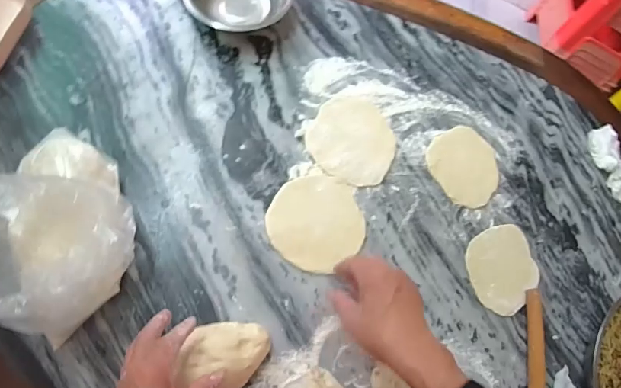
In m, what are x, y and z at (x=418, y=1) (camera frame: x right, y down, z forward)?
(0.189, -0.319, 0.727)

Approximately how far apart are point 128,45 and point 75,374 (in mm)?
451

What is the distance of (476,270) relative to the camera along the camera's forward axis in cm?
60.5

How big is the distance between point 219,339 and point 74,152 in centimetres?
27.5

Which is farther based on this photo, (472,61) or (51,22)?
(472,61)

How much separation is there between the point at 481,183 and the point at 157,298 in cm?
46.2

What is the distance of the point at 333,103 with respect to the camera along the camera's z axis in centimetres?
63.7

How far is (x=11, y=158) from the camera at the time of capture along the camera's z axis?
535mm

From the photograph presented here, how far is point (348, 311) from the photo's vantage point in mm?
427

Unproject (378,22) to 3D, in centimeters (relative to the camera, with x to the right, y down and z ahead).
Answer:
(11.1, -26.5, 69.5)

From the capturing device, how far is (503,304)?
59.9 centimetres

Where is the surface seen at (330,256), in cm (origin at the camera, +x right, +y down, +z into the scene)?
(2.5, 7.6, 57.4)

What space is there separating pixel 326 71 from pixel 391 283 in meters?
0.349

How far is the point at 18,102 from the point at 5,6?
16.0 cm

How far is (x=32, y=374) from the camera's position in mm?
468

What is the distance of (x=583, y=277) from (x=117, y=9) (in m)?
0.830

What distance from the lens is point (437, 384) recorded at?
35.6 centimetres

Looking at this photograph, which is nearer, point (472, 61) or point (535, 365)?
point (535, 365)

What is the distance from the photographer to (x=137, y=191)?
554 millimetres

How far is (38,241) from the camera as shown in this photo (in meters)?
0.485
